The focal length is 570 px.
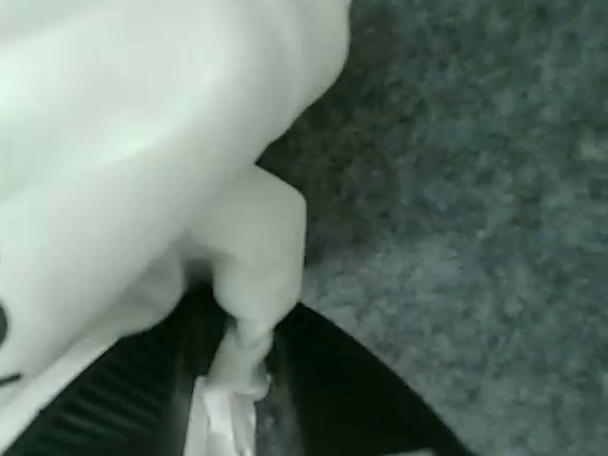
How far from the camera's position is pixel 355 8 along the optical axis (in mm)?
104

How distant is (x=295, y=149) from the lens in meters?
0.11

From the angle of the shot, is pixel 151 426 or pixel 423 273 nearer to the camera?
pixel 151 426

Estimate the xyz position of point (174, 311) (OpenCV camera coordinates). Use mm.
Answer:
(-27, 18, 120)

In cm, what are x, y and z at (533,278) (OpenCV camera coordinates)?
(4.7, 1.0, 12.2)

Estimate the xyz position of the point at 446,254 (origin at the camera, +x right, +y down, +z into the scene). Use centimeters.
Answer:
(2.9, 0.5, 11.9)

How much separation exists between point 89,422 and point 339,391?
0.133 feet

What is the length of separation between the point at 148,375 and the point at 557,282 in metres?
0.09

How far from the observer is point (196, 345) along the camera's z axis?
0.11 meters

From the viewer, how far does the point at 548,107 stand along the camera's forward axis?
0.11 meters

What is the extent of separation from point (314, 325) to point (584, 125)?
64 millimetres

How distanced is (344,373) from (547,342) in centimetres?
5.2

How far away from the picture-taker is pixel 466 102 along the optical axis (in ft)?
0.36

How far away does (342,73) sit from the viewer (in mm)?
109

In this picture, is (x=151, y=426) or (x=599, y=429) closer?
(x=151, y=426)

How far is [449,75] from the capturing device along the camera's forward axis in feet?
0.35

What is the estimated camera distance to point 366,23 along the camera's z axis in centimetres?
10.5

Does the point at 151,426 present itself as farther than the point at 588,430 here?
No

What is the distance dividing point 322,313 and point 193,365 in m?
0.03

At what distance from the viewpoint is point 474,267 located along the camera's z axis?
0.12 meters

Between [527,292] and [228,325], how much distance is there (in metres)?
0.06
